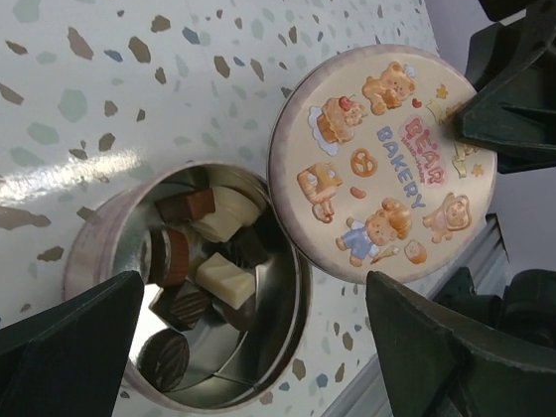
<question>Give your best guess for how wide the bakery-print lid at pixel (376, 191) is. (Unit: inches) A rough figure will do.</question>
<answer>4in</answer>
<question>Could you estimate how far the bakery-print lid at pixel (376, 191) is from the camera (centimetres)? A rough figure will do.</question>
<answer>21cm</answer>
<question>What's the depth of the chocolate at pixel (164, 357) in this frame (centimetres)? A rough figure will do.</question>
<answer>22cm</answer>
